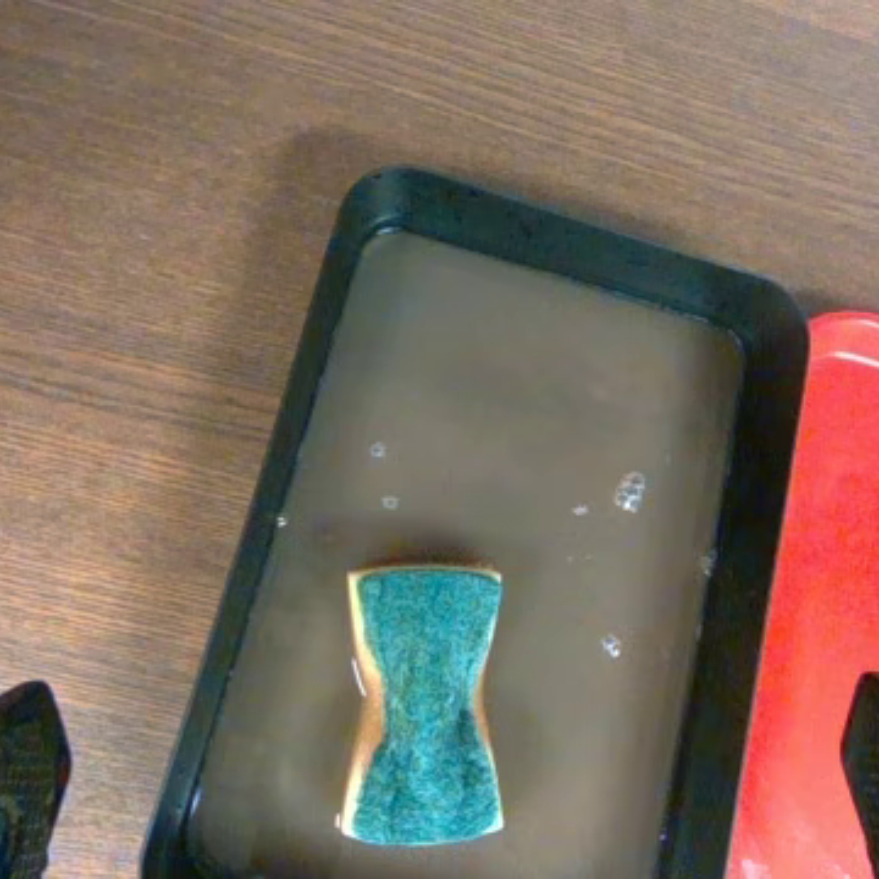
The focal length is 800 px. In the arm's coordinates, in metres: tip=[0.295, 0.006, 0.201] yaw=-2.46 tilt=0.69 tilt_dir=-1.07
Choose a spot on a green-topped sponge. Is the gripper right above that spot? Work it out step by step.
Green-topped sponge: at (423, 802)
Spot straight below the gripper: (383, 654)
Error right in the picture: about 0.015 m
Error up in the picture: about -0.048 m
Picture right, in the arm's axes = (cos(yaw), sin(yaw)) = (cos(-2.46), sin(-2.46)) = (-0.777, -0.630)
Picture up, in the arm's axes = (-sin(yaw), cos(yaw)) = (0.630, -0.777)
Move = error right * picture right + error up * picture up = 0.015 * (-0.777, -0.630) + (-0.048) * (0.630, -0.777) = (-0.042, 0.028) m
Goal = tip + move = (0.295, 0.006) + (-0.042, 0.028) = (0.253, 0.034) m
Length of the move = sqrt((-0.042)^2 + 0.028^2) = 0.050 m
Lined up (within 0.02 m)? 0.050 >= 0.02, so no
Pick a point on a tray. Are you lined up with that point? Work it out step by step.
Tray: at (553, 377)
Spot straight below the gripper: (383, 654)
Error right in the picture: about 0.067 m
Error up in the picture: about 0.110 m
Picture right, in the arm's axes = (cos(yaw), sin(yaw)) = (cos(-2.46), sin(-2.46)) = (-0.777, -0.630)
Picture up, in the arm's axes = (-sin(yaw), cos(yaw)) = (0.630, -0.777)
Move = error right * picture right + error up * picture up = 0.067 * (-0.777, -0.630) + 0.110 * (0.630, -0.777) = (0.017, -0.128) m
Goal = tip + move = (0.295, 0.006) + (0.017, -0.128) = (0.312, -0.122) m
Length of the move = sqrt(0.017^2 + (-0.128)^2) = 0.129 m
Lined up (within 0.02 m)? 0.129 >= 0.02, so no
